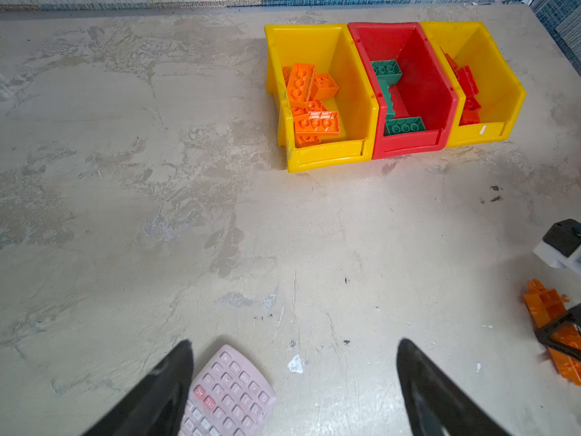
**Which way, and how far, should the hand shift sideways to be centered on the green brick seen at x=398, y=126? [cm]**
right: 17.0 cm

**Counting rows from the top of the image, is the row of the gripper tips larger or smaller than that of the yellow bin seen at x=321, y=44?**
larger

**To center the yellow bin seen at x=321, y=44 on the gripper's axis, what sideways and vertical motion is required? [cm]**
right: 4.5 cm and up: 13.0 cm

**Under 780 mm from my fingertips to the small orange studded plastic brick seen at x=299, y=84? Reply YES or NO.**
YES

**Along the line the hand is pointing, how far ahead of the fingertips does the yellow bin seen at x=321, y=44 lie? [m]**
0.354 m

